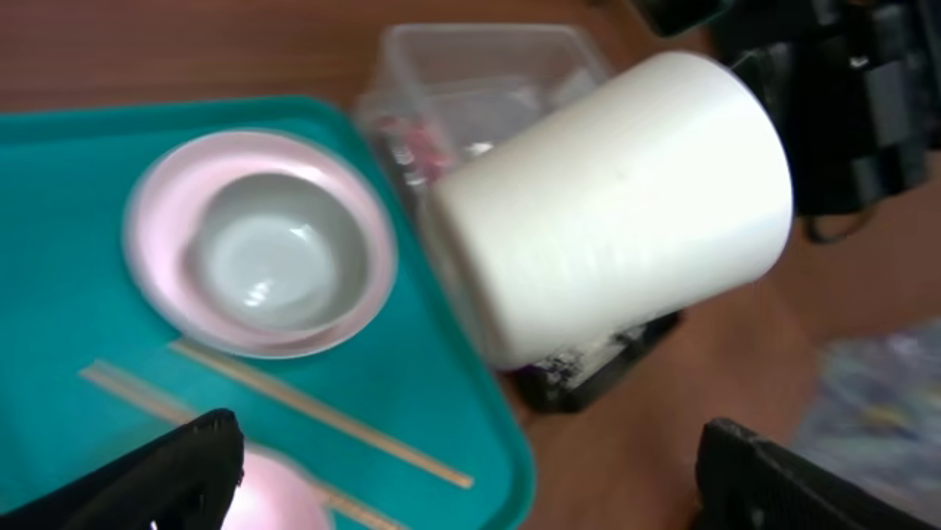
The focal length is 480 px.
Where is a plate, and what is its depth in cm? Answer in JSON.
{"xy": [162, 280], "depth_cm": 30.9}
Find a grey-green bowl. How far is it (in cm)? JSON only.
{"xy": [272, 258], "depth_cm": 36.3}
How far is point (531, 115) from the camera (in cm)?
64.5
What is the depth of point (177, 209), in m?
0.335
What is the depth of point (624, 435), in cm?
50.7
